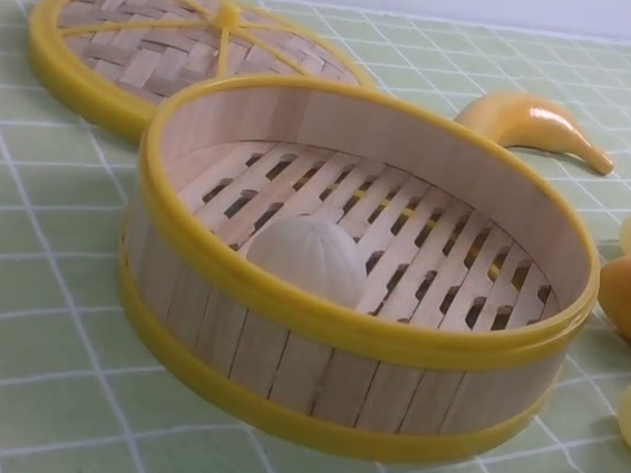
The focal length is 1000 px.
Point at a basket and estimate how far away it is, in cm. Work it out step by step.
Location: (406, 378)
Opposite edges: (133, 199), (569, 344)
Size in pixels = √((569 − 133)² + (344 − 199)²) = 459 px
Physical size ≈ 18.9 cm
Distance from the camera = focal length × physical size ÷ size in pixels = 1000 × 18.9 ÷ 459 = 41.2 cm
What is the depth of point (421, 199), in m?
0.55
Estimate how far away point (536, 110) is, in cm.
71.2
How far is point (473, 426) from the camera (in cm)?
41.6
